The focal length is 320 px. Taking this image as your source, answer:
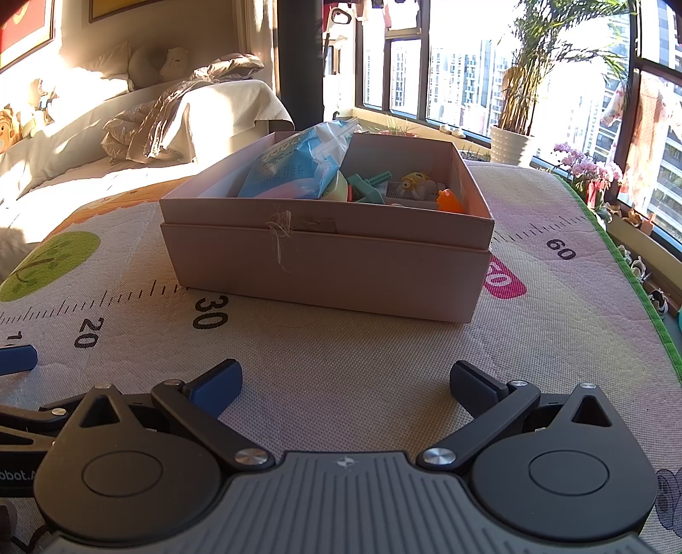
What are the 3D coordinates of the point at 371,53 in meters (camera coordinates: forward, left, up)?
(3.028, -0.317, 2.817)

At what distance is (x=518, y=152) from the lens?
1.549 metres

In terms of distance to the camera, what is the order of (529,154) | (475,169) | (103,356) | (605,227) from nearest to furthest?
(103,356), (475,169), (605,227), (529,154)

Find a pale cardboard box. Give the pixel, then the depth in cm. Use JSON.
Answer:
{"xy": [333, 264], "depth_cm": 17.0}

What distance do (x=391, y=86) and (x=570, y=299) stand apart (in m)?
3.650

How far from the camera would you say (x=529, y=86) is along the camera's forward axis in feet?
4.428

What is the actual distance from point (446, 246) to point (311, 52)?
143.8 centimetres

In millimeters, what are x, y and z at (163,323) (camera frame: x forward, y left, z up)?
(182, 118, -22)

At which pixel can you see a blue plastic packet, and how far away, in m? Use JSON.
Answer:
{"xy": [299, 166], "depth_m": 0.221}

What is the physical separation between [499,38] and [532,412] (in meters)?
2.854

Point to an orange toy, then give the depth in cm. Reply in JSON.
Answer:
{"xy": [450, 200], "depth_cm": 20.2}

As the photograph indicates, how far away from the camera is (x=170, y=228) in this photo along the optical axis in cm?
17.7

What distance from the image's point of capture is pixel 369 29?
9.274 feet

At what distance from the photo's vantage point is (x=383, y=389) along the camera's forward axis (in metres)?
0.149

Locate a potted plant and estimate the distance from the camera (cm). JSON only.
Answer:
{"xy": [516, 145], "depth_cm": 152.1}

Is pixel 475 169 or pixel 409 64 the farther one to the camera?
pixel 409 64

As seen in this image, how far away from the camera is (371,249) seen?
0.160 meters

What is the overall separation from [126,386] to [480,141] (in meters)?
2.606

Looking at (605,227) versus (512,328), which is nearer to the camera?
(512,328)

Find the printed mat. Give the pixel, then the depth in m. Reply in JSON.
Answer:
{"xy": [341, 354], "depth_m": 0.166}

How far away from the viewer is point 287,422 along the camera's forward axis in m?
0.134

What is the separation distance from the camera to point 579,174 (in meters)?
1.168

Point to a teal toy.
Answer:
(367, 183)
